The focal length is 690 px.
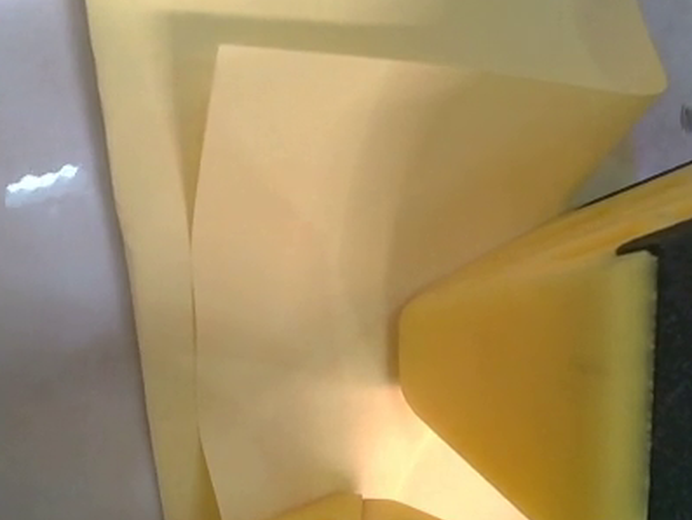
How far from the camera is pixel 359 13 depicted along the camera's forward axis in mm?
91

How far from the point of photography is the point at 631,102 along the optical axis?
12.8cm

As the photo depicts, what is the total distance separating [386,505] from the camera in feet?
0.29

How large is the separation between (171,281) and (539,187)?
0.213 ft

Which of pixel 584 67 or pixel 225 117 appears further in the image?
pixel 584 67

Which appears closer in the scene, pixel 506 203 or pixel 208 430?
pixel 208 430

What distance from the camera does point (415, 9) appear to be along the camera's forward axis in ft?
0.32

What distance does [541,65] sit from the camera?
11.3 centimetres

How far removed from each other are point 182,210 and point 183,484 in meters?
0.03

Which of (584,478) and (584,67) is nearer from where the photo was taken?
(584,478)

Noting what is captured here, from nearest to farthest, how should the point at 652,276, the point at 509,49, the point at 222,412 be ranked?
the point at 652,276 → the point at 222,412 → the point at 509,49

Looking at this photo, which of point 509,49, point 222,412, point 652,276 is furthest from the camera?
point 509,49

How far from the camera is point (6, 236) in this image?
6.8 centimetres

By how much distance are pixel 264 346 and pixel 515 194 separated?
50mm

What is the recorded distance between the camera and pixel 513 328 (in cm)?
7.6

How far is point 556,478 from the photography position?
0.07m

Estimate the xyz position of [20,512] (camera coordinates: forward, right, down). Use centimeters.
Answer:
(7.0, -3.4, 2.6)

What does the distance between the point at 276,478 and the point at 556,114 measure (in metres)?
0.07

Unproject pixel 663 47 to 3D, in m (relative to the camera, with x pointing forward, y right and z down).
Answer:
(0.133, 0.062, -0.041)

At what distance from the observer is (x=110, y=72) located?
0.240ft

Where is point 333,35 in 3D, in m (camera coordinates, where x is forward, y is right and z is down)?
(0.089, -0.002, -0.029)
